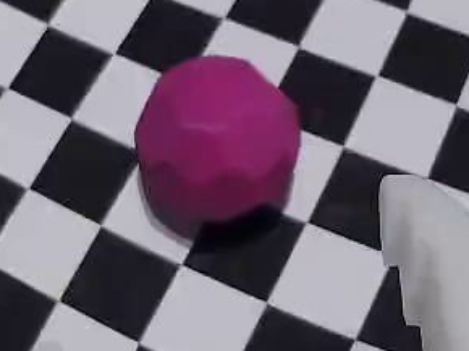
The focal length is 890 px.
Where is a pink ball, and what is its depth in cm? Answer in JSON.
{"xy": [217, 130], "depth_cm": 16.8}
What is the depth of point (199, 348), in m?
0.17
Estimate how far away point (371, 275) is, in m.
0.18
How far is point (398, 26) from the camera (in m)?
0.22
